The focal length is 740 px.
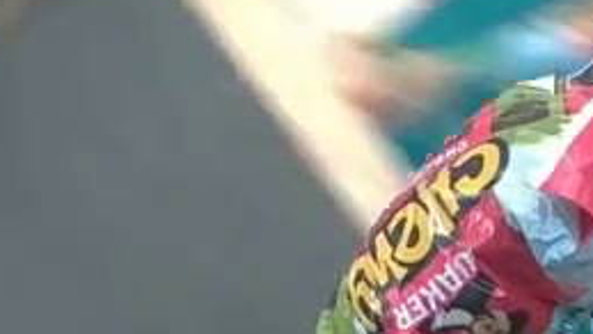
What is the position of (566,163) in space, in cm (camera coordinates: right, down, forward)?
(3.2, 0.0, 8.6)

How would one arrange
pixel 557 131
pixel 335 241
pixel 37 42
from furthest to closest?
pixel 37 42
pixel 335 241
pixel 557 131

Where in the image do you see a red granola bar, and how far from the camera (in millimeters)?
(520, 218), 86 millimeters

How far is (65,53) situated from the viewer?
52.9 cm

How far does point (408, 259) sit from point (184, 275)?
0.319m

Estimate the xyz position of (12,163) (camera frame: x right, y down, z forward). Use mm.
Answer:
(-191, -1, 516)

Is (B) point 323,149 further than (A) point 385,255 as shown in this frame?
Yes

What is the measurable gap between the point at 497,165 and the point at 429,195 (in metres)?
0.010

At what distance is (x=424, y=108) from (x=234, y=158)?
0.506 ft

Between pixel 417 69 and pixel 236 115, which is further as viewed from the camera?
pixel 236 115

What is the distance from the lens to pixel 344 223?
364 millimetres

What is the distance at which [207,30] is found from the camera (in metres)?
0.466

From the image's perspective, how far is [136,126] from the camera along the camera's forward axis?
466 millimetres

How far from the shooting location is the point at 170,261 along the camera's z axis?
41.2 centimetres

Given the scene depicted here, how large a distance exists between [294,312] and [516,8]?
0.561 feet

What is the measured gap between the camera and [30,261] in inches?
18.52

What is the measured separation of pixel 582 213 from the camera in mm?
85

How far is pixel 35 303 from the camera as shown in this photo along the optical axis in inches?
17.95
